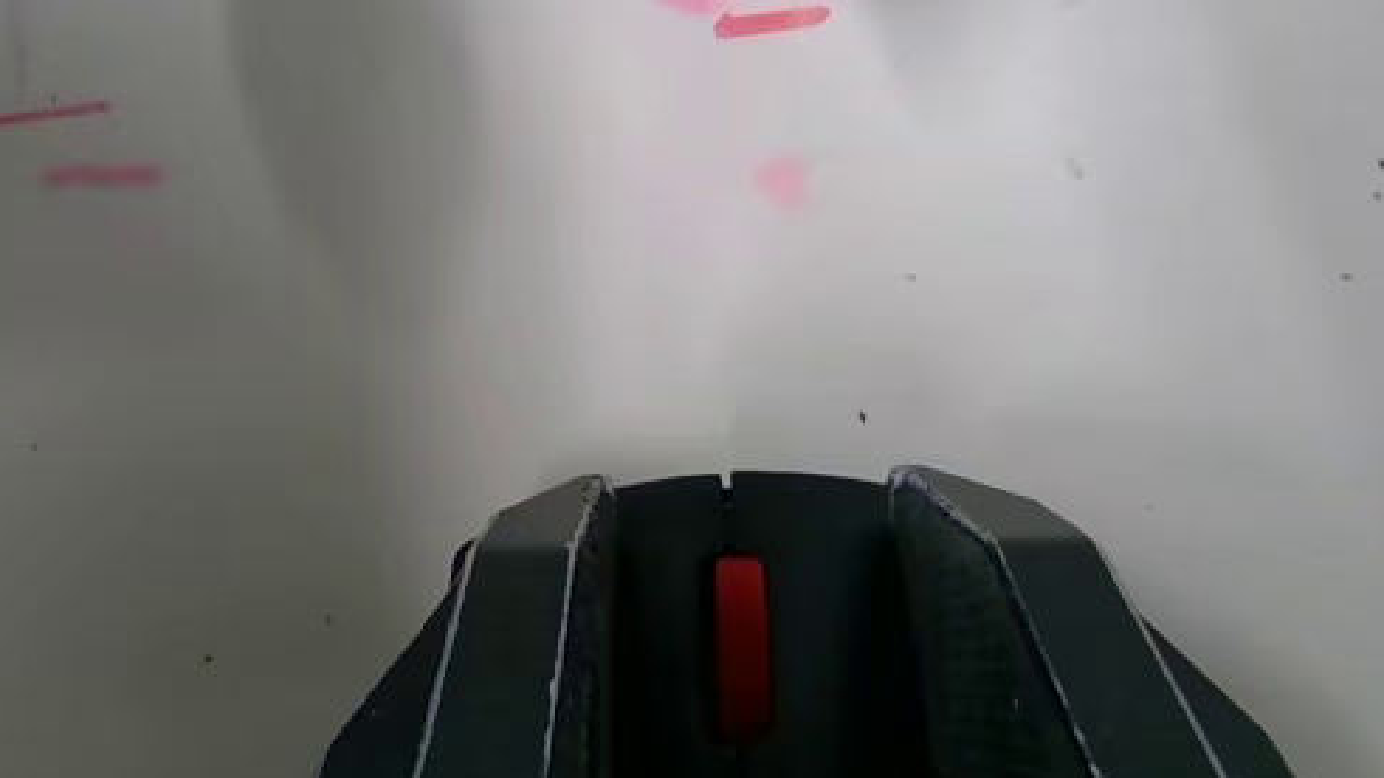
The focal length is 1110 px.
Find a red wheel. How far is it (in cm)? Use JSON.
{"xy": [734, 632], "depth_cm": 9.0}
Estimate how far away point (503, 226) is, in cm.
12.6
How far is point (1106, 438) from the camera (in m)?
0.114
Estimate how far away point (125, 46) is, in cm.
13.7
